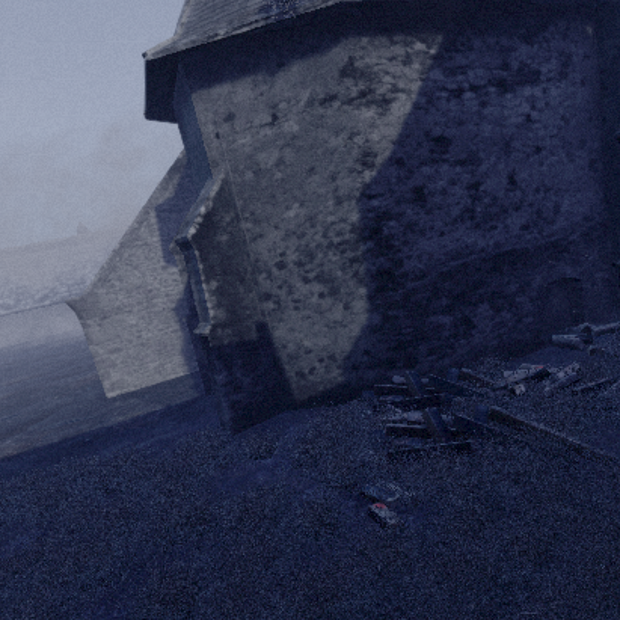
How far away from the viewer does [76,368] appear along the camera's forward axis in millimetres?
24014

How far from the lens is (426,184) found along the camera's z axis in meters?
9.28

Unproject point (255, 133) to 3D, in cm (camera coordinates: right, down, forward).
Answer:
(-98, -332, 963)

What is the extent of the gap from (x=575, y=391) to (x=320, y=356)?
16.2 feet

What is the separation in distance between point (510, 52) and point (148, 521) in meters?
10.6

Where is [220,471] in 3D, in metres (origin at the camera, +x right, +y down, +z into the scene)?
(-1.46, 2.72, 8.08)

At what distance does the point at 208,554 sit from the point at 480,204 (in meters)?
7.98

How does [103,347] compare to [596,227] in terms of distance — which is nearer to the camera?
[596,227]

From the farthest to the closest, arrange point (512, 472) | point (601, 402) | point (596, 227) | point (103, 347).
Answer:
point (103, 347) > point (596, 227) > point (601, 402) > point (512, 472)

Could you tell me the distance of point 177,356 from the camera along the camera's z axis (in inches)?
664

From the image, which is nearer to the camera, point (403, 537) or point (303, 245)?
point (403, 537)

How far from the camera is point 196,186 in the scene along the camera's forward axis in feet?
41.3

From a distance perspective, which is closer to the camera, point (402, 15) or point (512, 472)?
point (512, 472)

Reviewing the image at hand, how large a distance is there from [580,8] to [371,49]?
203 inches

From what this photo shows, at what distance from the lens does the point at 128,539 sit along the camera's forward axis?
6.30m

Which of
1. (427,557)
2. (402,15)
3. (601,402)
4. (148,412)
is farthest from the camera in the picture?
(148,412)

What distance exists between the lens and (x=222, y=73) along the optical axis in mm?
9628

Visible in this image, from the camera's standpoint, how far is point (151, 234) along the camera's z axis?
16442 mm

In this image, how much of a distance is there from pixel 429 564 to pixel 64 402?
52.6ft

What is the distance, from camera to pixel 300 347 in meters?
10.3

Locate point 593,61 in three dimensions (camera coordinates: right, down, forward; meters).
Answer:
(6.26, -5.44, 10.45)

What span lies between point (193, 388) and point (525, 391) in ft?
32.8

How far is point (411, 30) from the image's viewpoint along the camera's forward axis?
8997 mm
